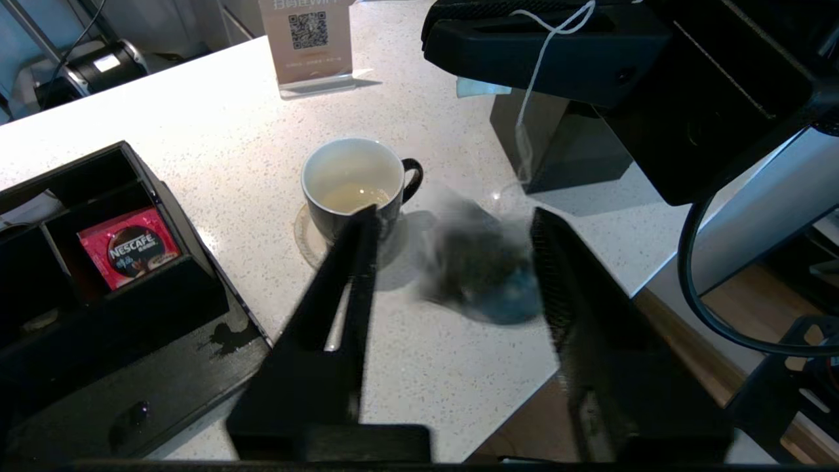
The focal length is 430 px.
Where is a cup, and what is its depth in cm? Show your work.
Pixel: (354, 169)
Edge pixels: (302, 167), (398, 215)
Size in pixels = sqrt((398 - 302)**2 + (215 - 167)**2) = 107 px
Real size ~ 9.5 cm
Depth = focal length * real size / size in pixels = 430 * 9.5 / 107 = 38.2 cm
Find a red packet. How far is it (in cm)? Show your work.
Pixel: (129, 243)
Edge pixels: (94, 262), (165, 226)
Size in pixels = sqrt((165 - 94)**2 + (262 - 226)**2) = 80 px
Real size ~ 6.4 cm
Depth = focal length * real size / size in pixels = 430 * 6.4 / 80 = 34.4 cm
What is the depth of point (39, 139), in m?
0.488
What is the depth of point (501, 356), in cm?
40.3
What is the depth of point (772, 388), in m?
0.459
